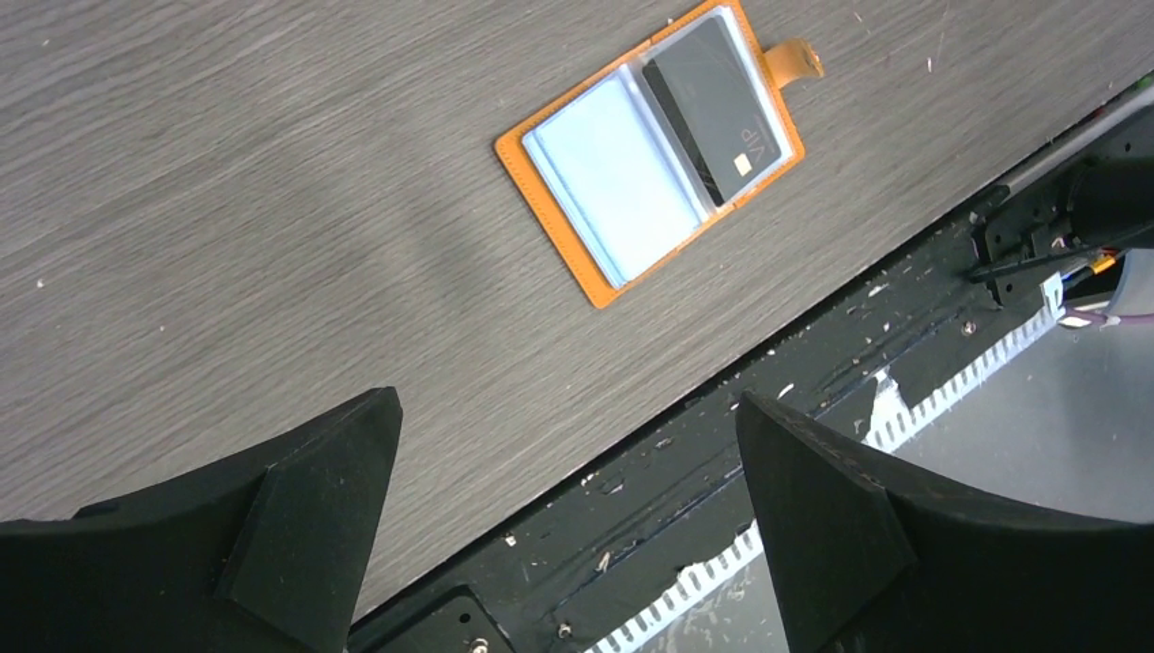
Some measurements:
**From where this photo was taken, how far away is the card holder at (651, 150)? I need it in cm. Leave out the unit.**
30.8

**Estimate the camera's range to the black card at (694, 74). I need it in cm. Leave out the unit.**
31.1

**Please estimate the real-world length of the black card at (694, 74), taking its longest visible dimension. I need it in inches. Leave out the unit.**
3.5

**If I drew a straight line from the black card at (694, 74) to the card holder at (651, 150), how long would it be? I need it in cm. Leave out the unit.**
4.8

